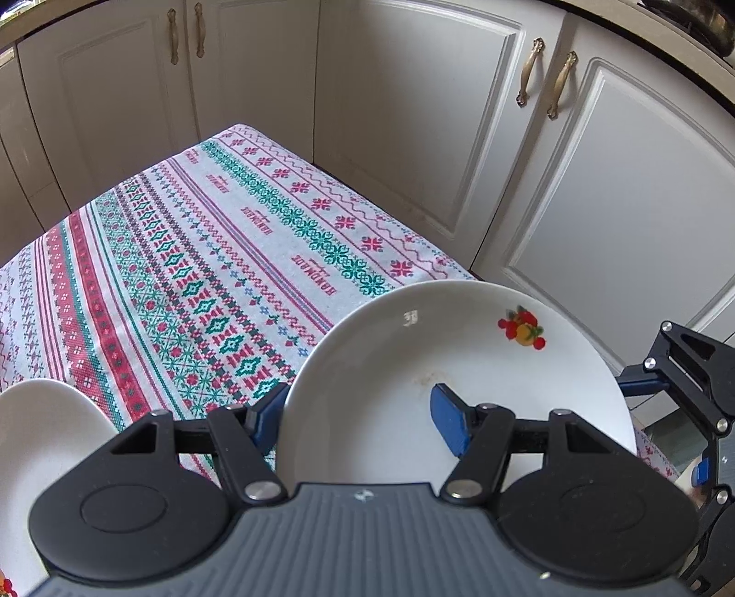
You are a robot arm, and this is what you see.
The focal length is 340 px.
pixel (284,188) vs pixel (382,263) nearer - Pixel (382,263)
the desk located at (193,257) vs pixel (102,153) nearer - The desk located at (193,257)
pixel (647,195) z distance from camera - 0.417 m
pixel (209,433) camera range - 0.087 m
distance from camera to pixel (238,72) - 0.663 m
depth at pixel (581,407) - 0.154 m
the desk located at (193,257) to pixel (209,433) dist - 0.171 m
